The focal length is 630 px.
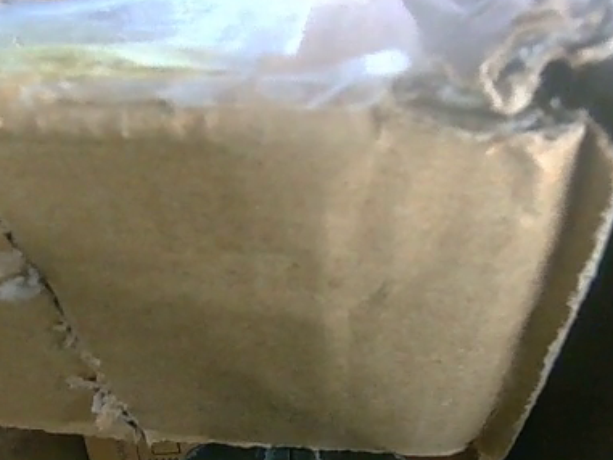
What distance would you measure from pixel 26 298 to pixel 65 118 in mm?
25

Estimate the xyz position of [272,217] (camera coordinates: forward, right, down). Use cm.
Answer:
(6.2, -0.3, -0.1)

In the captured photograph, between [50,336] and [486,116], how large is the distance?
5.6cm

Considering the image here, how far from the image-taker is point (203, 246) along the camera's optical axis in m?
0.07

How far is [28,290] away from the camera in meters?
0.07

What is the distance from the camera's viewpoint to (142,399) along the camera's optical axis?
8.3 cm

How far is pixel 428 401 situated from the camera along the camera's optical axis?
0.08 metres

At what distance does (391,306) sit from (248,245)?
0.057ft

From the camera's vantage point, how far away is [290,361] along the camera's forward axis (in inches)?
2.98

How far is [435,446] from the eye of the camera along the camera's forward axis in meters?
0.09

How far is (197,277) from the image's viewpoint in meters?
0.07

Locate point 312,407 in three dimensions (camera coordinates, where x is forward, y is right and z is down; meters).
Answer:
(0.081, 0.001, 0.023)

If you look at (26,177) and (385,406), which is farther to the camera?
(385,406)

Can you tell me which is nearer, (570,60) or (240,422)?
(570,60)

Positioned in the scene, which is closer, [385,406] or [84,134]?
[84,134]

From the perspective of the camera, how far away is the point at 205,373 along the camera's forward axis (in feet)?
0.26

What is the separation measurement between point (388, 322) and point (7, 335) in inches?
1.82

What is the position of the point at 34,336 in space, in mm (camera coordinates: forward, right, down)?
(76, -33, 13)

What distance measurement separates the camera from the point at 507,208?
0.200ft

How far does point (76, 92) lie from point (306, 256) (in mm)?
27
